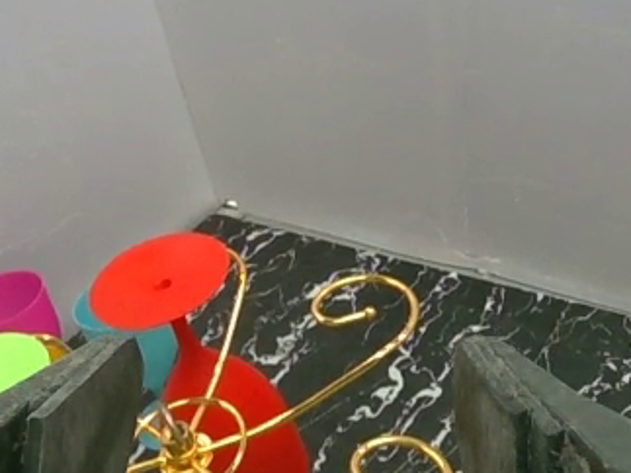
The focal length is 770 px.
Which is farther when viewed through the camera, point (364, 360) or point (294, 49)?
point (294, 49)

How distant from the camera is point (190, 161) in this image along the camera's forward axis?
107.7 cm

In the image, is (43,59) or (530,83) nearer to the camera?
(530,83)

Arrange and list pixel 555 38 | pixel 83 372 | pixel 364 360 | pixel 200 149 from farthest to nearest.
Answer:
pixel 200 149, pixel 364 360, pixel 555 38, pixel 83 372

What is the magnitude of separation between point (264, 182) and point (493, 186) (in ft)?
1.111

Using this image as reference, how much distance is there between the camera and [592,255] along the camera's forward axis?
2.693 feet

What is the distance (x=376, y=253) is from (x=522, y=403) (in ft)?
2.791

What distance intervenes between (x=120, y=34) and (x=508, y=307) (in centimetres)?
55.9

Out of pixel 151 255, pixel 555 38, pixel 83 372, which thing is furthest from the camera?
pixel 555 38

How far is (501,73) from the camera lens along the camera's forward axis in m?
0.763

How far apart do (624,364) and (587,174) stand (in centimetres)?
19.1

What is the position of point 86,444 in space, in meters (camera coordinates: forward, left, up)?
(0.117, 0.035, -0.032)

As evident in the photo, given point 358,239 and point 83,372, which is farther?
point 358,239

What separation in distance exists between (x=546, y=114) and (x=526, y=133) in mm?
31

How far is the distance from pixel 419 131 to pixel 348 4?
15.7cm

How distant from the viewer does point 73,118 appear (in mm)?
907

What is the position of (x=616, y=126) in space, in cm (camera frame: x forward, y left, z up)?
(72.6, -28.6, 10.5)

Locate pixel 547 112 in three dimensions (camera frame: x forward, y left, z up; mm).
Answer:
(759, -230, 122)

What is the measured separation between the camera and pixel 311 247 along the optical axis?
3.236 feet

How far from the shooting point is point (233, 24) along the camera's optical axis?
924 mm

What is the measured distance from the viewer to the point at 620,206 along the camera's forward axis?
770 millimetres

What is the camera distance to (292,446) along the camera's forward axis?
0.492m

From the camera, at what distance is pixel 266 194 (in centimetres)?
106.7
